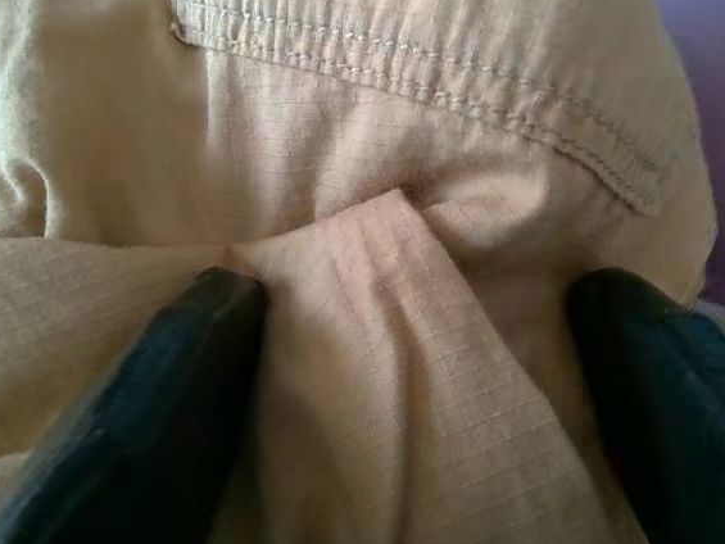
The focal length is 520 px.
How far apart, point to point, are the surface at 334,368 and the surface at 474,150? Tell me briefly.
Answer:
Approximately 4.1 cm.
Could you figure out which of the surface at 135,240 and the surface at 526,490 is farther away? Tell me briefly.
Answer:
The surface at 135,240, it's more distant.
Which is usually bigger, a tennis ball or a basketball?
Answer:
A basketball
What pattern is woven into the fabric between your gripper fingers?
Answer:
It has a fine grid of thin raised lines, like ripstop cloth.
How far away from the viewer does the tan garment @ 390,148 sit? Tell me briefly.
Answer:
It's roughly 8.3 cm from the lens.
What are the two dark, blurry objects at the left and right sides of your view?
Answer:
They are the fingers of your gripper.
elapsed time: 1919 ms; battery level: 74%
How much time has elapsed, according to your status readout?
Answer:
The elapsed time is 1919 ms.
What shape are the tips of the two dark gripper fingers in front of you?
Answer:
Rounded
